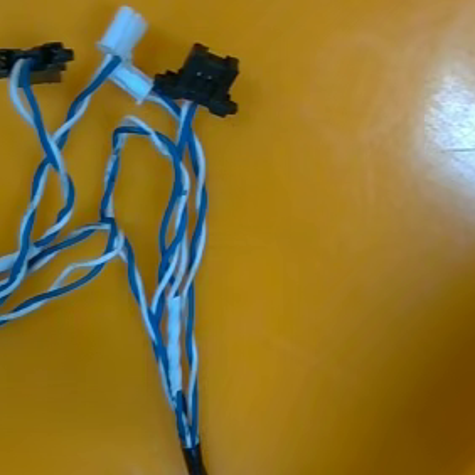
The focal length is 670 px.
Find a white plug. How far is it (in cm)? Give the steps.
Location: (127, 29)
Edges: (119, 9), (128, 91)
Size in the image = sqrt((128 - 119)^2 + (91 - 9)^2) = 82 px
Real size: about 1.4 cm
Depth = focal length * real size / size in the image = 670 * 1.4 / 82 = 11.4 cm
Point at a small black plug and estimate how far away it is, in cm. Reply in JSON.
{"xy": [202, 78], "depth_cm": 11.5}
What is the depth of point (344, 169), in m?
0.130
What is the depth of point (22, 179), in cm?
12.9
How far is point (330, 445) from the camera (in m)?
0.151
